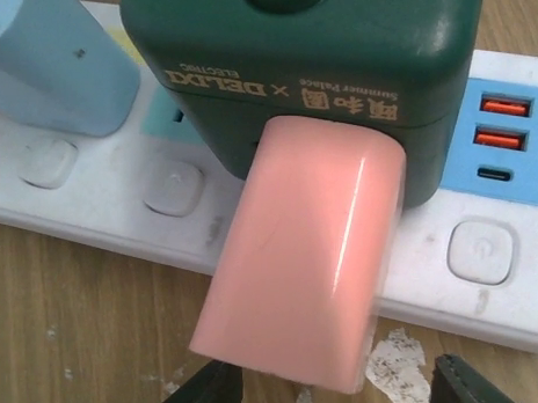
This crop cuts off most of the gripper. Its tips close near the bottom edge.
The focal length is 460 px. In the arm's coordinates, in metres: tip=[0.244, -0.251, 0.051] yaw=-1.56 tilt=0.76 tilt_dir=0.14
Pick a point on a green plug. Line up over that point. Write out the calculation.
Green plug: pixel (351, 31)
Going straight down, the gripper lands at: (337, 385)
Gap right in the picture ≈ 0.009 m
Gap up in the picture ≈ 0.049 m
Picture right, in the arm's axes = (cos(yaw), sin(yaw)) = (cos(-1.56), sin(-1.56)) = (0.011, -1.000)
Picture up, in the arm's axes = (-sin(yaw), cos(yaw)) = (1.000, 0.011)
Move = gap right * picture right + gap up * picture up = 0.009 * (0.011, -1.000) + 0.049 * (1.000, 0.011) = (0.049, -0.008) m
Goal = tip + move = (0.244, -0.251) + (0.049, -0.008) = (0.293, -0.259) m
Length of the move = sqrt(0.049^2 + (-0.008)^2) = 0.050 m
Lined up to begin with (within 0.02 m)? 0.050 >= 0.02, so no
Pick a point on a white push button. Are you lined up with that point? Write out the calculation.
White push button: pixel (480, 247)
Going straight down, the gripper lands at: (337, 385)
Gap right in the picture ≈ 0.034 m
Gap up in the picture ≈ 0.032 m
Picture right, in the arm's axes = (cos(yaw), sin(yaw)) = (cos(-1.56), sin(-1.56)) = (0.011, -1.000)
Picture up, in the arm's axes = (-sin(yaw), cos(yaw)) = (1.000, 0.011)
Move = gap right * picture right + gap up * picture up = 0.034 * (0.011, -1.000) + 0.032 * (1.000, 0.011) = (0.032, -0.034) m
Goal = tip + move = (0.244, -0.251) + (0.032, -0.034) = (0.276, -0.285) m
Length of the move = sqrt(0.032^2 + (-0.034)^2) = 0.047 m
Lined up (within 0.02 m)? 0.047 >= 0.02, so no
